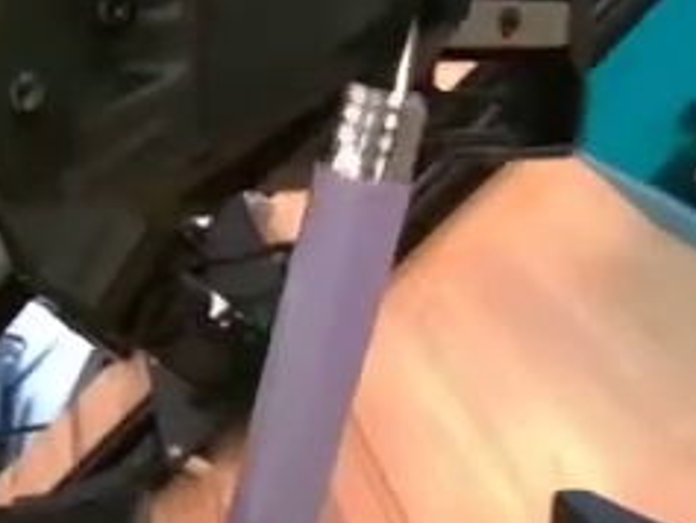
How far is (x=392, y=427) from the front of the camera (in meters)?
0.51

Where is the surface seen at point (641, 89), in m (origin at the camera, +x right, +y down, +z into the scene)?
(0.136, -0.079, 0.463)

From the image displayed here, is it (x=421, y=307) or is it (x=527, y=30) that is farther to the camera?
(x=421, y=307)

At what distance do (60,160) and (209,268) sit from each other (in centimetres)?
49.5

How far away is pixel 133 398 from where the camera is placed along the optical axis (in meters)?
0.69

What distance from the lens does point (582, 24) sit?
0.21 meters

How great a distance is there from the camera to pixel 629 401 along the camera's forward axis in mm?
420

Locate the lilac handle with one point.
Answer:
(289, 480)

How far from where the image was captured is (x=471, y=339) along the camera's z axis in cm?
51.1

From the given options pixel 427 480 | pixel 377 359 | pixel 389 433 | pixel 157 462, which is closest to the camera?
pixel 427 480

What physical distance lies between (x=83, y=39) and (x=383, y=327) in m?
0.43

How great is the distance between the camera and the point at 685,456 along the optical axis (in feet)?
1.26

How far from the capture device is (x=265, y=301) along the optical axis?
2.023ft

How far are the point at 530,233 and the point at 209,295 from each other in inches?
8.03

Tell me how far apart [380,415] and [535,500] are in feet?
0.41

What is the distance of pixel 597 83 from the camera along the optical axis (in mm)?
455

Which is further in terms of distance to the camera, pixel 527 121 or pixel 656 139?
pixel 656 139

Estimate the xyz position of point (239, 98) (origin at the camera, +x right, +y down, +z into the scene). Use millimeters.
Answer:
(-15, -22, 130)
